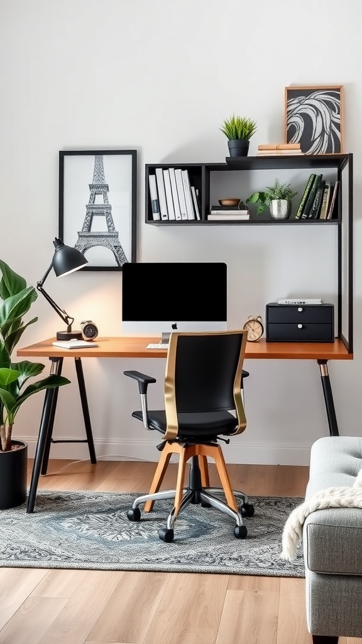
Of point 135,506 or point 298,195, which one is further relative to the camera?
point 298,195

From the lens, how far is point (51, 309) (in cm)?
423

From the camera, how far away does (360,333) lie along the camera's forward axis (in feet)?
13.1

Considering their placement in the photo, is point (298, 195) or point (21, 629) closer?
point (21, 629)

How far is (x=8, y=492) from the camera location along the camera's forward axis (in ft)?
10.9

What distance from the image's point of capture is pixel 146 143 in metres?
4.09

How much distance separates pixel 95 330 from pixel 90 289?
1.26 ft

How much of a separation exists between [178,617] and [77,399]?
213cm

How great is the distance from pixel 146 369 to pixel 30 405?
0.75 metres

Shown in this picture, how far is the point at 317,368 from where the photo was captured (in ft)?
13.4

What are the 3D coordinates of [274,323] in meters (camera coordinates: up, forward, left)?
(-0.01, 3.78, -0.50)

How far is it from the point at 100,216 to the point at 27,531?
1.87 metres

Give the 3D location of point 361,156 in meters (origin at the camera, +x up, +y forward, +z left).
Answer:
(0.91, 3.92, -0.99)

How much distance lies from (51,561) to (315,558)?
126 cm

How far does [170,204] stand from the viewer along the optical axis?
3881 millimetres

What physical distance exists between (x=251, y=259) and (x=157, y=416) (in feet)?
4.35

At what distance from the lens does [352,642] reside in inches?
84.6

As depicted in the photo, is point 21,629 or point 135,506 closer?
point 21,629

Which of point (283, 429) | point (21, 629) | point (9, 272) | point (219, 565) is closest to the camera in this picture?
point (21, 629)

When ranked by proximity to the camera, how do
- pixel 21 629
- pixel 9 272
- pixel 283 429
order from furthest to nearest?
pixel 283 429 > pixel 9 272 > pixel 21 629

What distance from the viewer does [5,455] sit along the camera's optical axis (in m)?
3.31

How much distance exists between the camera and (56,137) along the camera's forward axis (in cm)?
416

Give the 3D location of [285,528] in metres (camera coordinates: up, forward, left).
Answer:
(-0.56, 1.94, -0.28)
